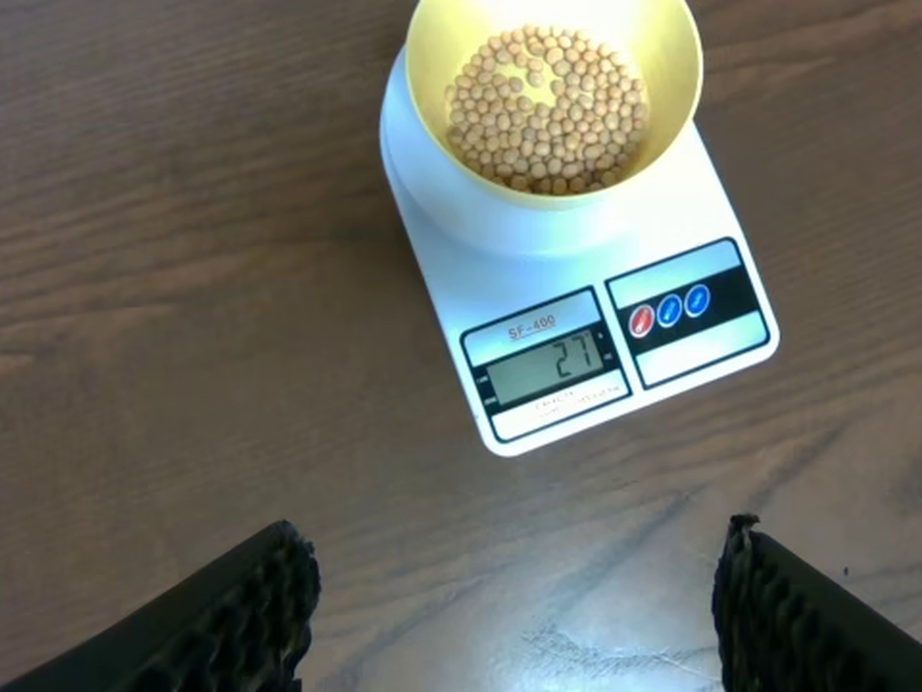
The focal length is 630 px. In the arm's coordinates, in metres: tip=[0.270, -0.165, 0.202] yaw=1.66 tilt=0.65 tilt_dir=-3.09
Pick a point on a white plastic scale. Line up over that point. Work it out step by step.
White plastic scale: pixel (600, 298)
Spot straight below the gripper: (507, 500)
Gap right in the picture ≈ 0.043 m
Gap up in the picture ≈ 0.094 m
Picture right, in the arm's axes = (cos(yaw), sin(yaw)) = (cos(1.66), sin(1.66)) = (-0.089, 0.996)
Picture up, in the arm's axes = (-sin(yaw), cos(yaw)) = (-0.996, -0.089)
Move = gap right × picture right + gap up × picture up = 0.043 × (-0.089, 0.996) + 0.094 × (-0.996, -0.089) = (-0.097, 0.034) m
Target = tip + move = (0.270, -0.165) + (-0.097, 0.034) = (0.173, -0.131) m
Length of the move = √((-0.097)² + 0.034²) = 0.103 m
Lined up before moving (within 0.02 m)? 0.103 ≥ 0.02, so no
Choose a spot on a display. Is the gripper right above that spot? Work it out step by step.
Display: pixel (552, 364)
Spot straight below the gripper: (507, 500)
Gap right in the picture ≈ 0.020 m
Gap up in the picture ≈ 0.063 m
Picture right, in the arm's axes = (cos(yaw), sin(yaw)) = (cos(1.66), sin(1.66)) = (-0.089, 0.996)
Picture up, in the arm's axes = (-sin(yaw), cos(yaw)) = (-0.996, -0.089)
Move = gap right × picture right + gap up × picture up = 0.020 × (-0.089, 0.996) + 0.063 × (-0.996, -0.089) = (-0.065, 0.014) m
Target = tip + move = (0.270, -0.165) + (-0.065, 0.014) = (0.205, -0.151) m
Length of the move = √((-0.065)² + 0.014²) = 0.066 m
Lined up (within 0.02 m)? 0.066 ≥ 0.02, so no
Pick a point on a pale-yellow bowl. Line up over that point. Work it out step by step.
Pale-yellow bowl: pixel (652, 37)
Spot straight below the gripper: (507, 500)
Gap right in the picture ≈ 0.060 m
Gap up in the picture ≈ 0.200 m
Picture right, in the arm's axes = (cos(yaw), sin(yaw)) = (cos(1.66), sin(1.66)) = (-0.089, 0.996)
Picture up, in the arm's axes = (-sin(yaw), cos(yaw)) = (-0.996, -0.089)
Move = gap right × picture right + gap up × picture up = 0.060 × (-0.089, 0.996) + 0.200 × (-0.996, -0.089) = (-0.205, 0.042) m
Target = tip + move = (0.270, -0.165) + (-0.205, 0.042) = (0.065, -0.123) m
Length of the move = √((-0.205)² + 0.042²) = 0.209 m
Lined up before moving (within 0.02 m)? 0.209 ≥ 0.02, so no
